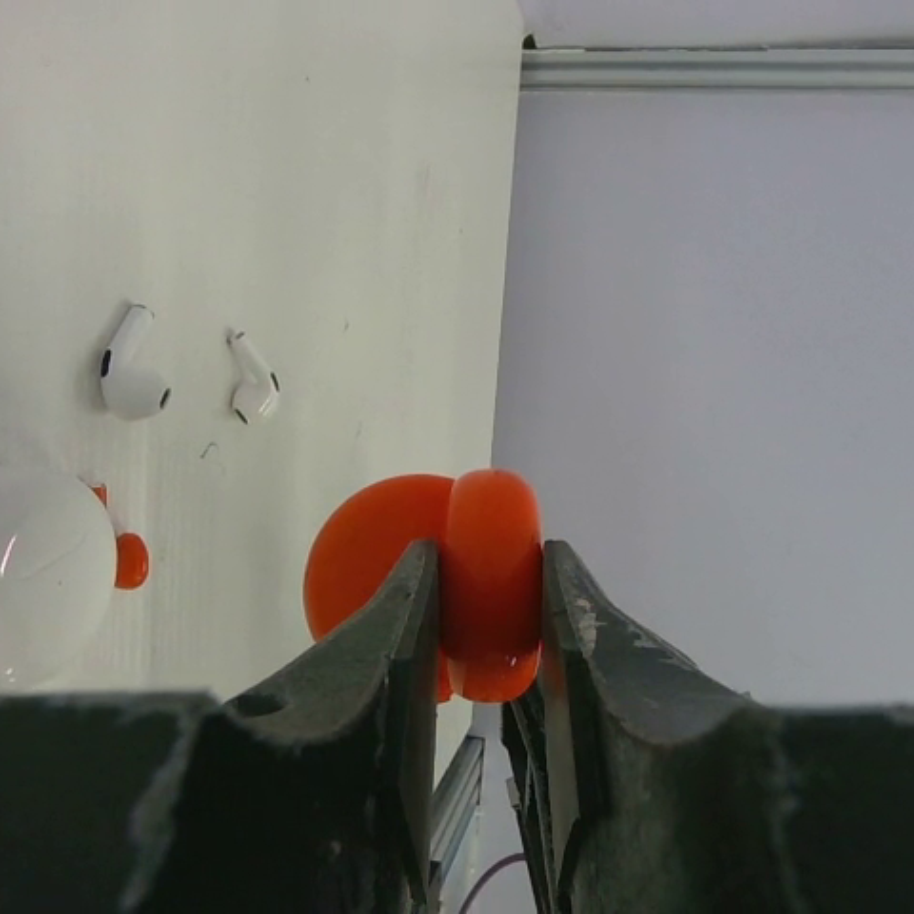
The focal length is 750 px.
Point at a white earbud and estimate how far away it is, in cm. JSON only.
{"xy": [134, 391], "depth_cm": 19.5}
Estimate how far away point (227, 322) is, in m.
0.25
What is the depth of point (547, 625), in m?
0.10
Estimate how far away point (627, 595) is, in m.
0.80
